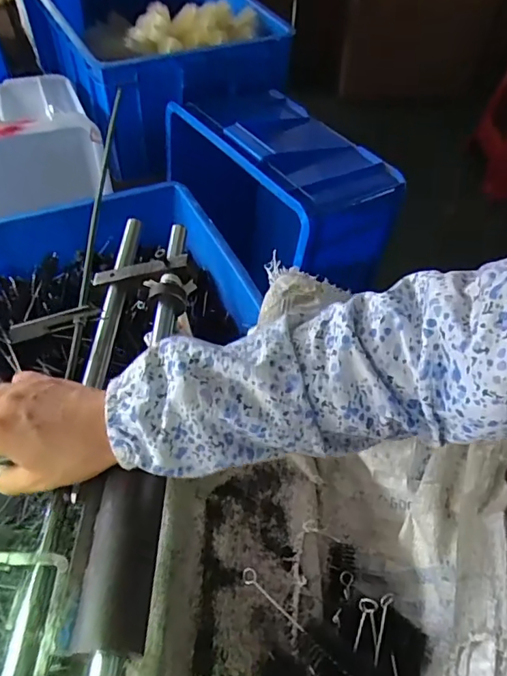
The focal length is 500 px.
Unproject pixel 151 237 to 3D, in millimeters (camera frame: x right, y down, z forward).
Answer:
(-180, -178, 901)

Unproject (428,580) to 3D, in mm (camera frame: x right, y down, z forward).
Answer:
(147, 204, 421)

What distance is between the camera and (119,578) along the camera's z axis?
292 mm

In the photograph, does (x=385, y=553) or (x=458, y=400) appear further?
(x=385, y=553)

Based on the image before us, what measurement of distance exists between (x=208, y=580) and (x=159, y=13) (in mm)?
964

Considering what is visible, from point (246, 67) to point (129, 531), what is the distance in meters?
0.83

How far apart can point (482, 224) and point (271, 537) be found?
1.64 meters

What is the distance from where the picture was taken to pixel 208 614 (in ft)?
1.27

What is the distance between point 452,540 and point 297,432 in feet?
0.69

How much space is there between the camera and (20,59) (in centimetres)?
152.1

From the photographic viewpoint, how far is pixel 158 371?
0.31 meters

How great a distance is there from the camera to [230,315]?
83.2 centimetres

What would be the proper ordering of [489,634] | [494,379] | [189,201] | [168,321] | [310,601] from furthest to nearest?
[189,201] → [168,321] → [310,601] → [489,634] → [494,379]

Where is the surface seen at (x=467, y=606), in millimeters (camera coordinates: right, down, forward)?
(143, 180, 335)

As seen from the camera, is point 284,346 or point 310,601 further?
point 310,601

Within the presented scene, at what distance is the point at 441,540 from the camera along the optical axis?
0.42 meters

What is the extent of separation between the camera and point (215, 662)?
366mm

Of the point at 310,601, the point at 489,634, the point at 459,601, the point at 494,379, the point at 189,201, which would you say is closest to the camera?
the point at 494,379

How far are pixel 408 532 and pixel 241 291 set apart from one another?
0.42 meters

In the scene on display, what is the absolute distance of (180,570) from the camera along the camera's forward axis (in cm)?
38.9

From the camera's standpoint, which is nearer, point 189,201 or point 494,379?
point 494,379

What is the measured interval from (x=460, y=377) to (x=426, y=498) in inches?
8.39

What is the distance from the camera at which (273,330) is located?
1.058ft
